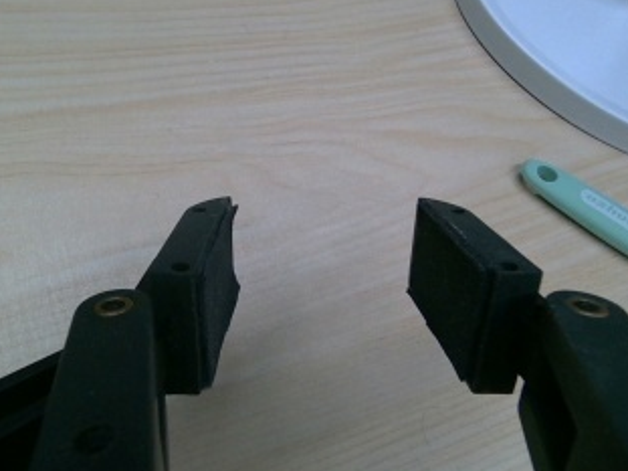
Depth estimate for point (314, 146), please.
16.4 centimetres
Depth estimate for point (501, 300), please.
7.8 centimetres
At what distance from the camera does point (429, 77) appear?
19.6 centimetres
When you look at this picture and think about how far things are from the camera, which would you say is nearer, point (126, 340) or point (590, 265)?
point (126, 340)
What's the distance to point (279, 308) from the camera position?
13.1 centimetres
